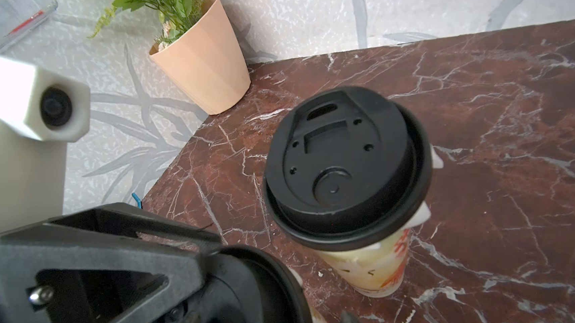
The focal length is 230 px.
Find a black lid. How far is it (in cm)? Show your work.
Location: (347, 177)
Endpoints: (307, 245), (385, 98)
Span in pixels = √((385 − 307)² + (245 − 98)²) = 166 px
Actual span ≈ 7.7 cm
Depth = focal length × actual span / span in pixels = 230 × 7.7 / 166 = 10.7 cm
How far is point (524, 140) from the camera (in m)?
0.243
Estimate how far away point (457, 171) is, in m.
0.258
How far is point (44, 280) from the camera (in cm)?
9.4
